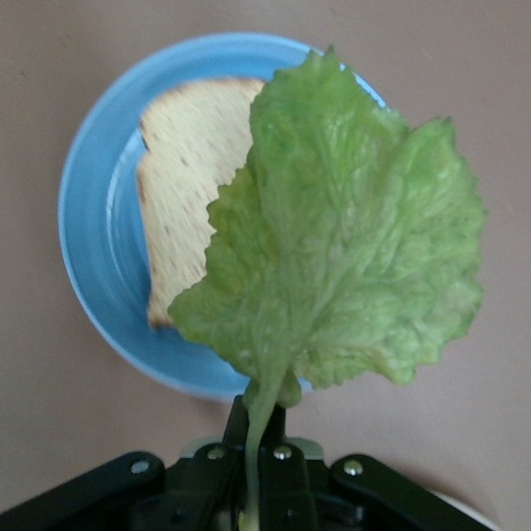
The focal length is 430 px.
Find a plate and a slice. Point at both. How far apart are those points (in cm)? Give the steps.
Plate: pixel (102, 237), depth ≈ 23.9 cm
Slice: pixel (195, 129), depth ≈ 23.3 cm
Gap in the image plane ≈ 7.9 cm
Depth gap = 23.9 − 23.3 = 0.6 cm
Total distance = √(gap in the image plane² + depth gap²) = √(7.9² + 0.6²) = 7.9 cm
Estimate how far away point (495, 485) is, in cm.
26.2
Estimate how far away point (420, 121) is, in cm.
26.4
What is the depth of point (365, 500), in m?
0.100
